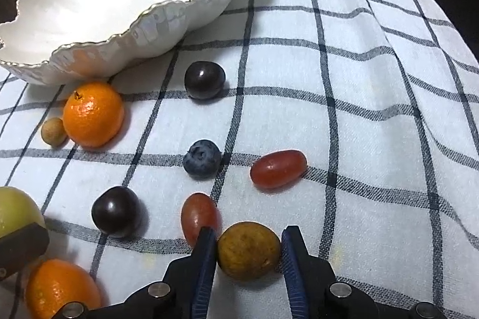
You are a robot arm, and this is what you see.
The side of the image the green apple must move toward to reach the blueberry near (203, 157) is the right.
Horizontally in the image, the blue-and-white checked cloth near (343, 63) is, relative to the green apple, to the right.
The answer for where the blueberry is vertically in the image relative to the green apple is up.
The blue-and-white checked cloth near (343, 63) is the target; the vertical direction the blueberry needs to travel in the image is up.
Pushing the green apple to the blue-and-white checked cloth near (343, 63) moves it, in depth from the camera, farther
